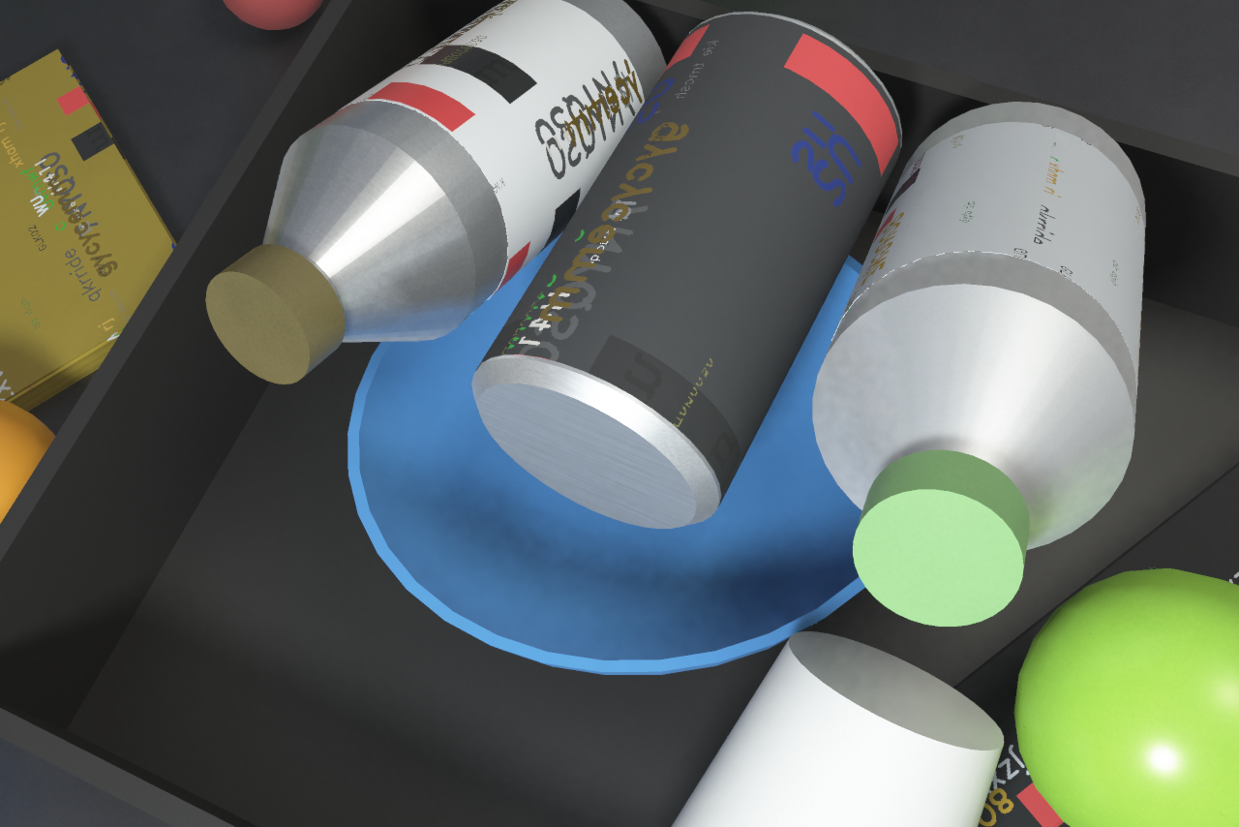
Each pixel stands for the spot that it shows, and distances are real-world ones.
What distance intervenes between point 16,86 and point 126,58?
0.129ft

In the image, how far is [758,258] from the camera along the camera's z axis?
33.6 cm

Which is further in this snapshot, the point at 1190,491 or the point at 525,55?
the point at 1190,491

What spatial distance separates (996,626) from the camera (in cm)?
40.5

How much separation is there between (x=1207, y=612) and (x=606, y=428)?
0.132 metres

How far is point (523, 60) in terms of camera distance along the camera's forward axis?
37.5 cm

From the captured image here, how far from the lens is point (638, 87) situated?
0.400m

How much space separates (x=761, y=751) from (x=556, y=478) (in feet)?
0.296

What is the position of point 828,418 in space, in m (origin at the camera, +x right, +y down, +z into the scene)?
(0.043, 0.001, 0.296)

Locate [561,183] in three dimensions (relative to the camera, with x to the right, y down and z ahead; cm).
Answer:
(-1.5, -6.0, 37.5)

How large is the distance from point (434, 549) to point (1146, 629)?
0.572 feet

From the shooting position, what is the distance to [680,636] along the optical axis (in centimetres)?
36.0

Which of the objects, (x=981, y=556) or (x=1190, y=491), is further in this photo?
(x=1190, y=491)

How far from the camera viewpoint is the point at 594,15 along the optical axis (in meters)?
0.398

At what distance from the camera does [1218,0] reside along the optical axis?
1.580 ft

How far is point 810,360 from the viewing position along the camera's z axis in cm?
41.0

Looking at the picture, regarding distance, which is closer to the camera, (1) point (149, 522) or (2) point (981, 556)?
(2) point (981, 556)
